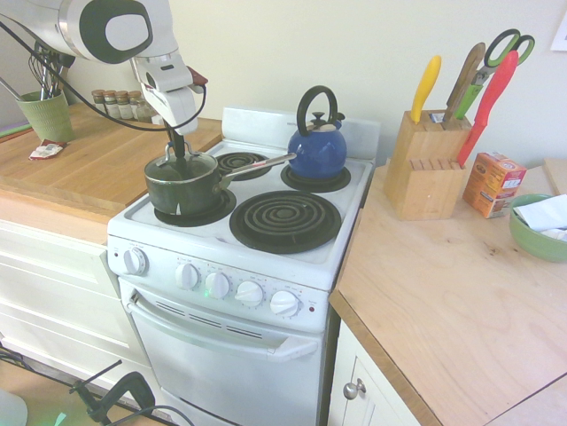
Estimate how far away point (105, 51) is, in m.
0.487
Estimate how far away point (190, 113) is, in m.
0.598
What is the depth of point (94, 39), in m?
0.471
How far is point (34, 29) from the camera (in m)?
0.509
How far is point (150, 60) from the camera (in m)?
0.571
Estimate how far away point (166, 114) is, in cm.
62.8
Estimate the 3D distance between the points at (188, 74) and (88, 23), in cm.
15.6
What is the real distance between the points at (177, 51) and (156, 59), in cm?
4.4
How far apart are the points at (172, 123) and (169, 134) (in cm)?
8.7
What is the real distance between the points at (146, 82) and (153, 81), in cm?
3.5
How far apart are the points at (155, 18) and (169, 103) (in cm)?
12.7
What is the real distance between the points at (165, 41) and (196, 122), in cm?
13.5
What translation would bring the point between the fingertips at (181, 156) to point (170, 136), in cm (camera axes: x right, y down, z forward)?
-1.0, -3.5, -4.1
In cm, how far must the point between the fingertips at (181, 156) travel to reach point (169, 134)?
5.7
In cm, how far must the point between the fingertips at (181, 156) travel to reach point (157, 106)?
11.8
